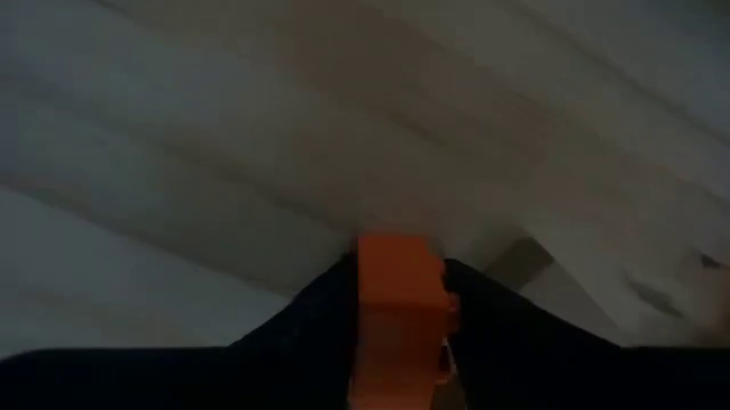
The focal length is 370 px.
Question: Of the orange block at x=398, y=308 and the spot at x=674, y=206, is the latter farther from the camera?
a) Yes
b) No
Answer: a)

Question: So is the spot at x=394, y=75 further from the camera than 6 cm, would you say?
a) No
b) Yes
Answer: b)

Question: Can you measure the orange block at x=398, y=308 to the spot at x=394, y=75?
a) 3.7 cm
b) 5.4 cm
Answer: b)

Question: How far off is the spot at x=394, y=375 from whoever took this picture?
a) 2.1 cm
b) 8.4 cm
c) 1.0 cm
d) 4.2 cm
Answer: b)

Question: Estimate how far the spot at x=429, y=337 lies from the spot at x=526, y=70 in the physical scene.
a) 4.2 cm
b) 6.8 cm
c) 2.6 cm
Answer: b)

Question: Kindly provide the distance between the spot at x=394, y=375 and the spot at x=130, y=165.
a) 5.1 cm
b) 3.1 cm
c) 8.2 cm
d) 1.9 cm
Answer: c)

